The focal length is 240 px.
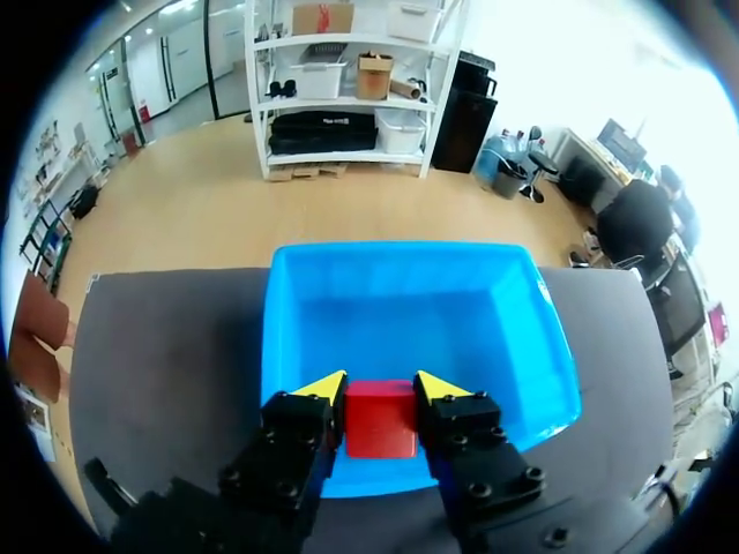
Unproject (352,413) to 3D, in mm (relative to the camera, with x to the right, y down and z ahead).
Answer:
(-12, 55, 92)

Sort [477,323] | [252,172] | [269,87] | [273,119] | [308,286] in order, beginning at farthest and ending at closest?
[252,172]
[273,119]
[269,87]
[477,323]
[308,286]

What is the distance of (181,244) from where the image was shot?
105.4cm

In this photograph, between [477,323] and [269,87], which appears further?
[269,87]

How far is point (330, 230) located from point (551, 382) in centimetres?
119.1

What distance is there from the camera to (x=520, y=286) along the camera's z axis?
20.9 cm

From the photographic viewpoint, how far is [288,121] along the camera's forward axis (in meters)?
1.26

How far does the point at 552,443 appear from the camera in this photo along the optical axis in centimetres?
16.6

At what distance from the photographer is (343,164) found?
1486 millimetres

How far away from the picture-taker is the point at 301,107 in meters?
1.32

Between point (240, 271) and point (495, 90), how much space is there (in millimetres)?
1962

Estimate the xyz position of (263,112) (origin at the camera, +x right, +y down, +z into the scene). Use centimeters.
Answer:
(-73.0, -106.4, 111.5)

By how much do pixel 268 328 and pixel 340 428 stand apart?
0.08m

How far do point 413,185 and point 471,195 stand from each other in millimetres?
425

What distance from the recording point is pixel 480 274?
8.77 inches

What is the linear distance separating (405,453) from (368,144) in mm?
1652

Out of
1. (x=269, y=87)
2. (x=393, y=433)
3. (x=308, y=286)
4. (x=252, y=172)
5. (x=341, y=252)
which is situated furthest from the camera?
(x=252, y=172)

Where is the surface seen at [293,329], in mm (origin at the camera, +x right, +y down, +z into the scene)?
(-71, 38, 187)

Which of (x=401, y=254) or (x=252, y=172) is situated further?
(x=252, y=172)

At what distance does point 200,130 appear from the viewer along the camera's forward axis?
1.80m

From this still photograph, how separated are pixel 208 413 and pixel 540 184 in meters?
2.72

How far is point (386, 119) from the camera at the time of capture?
1335mm

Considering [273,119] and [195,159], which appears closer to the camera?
[273,119]
